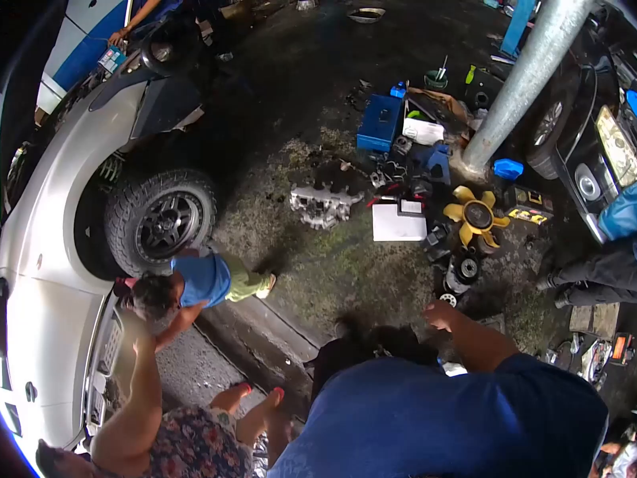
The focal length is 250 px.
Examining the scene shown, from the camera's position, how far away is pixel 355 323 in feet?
4.353

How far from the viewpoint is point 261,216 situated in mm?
1588

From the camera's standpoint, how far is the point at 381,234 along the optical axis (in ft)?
4.503

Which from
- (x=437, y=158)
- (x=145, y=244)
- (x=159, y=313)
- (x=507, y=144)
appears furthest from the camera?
(x=507, y=144)

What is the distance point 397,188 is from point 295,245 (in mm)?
711

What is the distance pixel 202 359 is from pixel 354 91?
2.361 m

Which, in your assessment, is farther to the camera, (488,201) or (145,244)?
(488,201)

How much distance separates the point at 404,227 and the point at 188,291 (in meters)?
1.150

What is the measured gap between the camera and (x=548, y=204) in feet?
3.603

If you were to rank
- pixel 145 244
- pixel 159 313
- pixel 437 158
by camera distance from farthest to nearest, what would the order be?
pixel 437 158
pixel 145 244
pixel 159 313

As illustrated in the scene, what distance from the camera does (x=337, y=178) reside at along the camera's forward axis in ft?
4.849

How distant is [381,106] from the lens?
148.8cm

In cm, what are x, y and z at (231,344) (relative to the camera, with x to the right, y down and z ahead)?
(-60.6, 70.5, 148.5)

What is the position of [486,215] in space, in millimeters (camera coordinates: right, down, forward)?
(997, -152, 1212)

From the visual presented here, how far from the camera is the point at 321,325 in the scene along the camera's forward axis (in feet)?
4.454

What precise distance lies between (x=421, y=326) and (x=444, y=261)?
1.303 ft

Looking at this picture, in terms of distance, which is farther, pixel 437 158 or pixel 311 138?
pixel 311 138

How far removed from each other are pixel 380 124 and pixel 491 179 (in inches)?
35.26

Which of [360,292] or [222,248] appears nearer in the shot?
[360,292]

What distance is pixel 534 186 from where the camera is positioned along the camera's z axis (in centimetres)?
114.9

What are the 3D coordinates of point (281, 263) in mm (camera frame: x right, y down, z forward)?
(-222, 144, 1463)

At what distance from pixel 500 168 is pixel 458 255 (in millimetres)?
771

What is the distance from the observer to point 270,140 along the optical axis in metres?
1.830
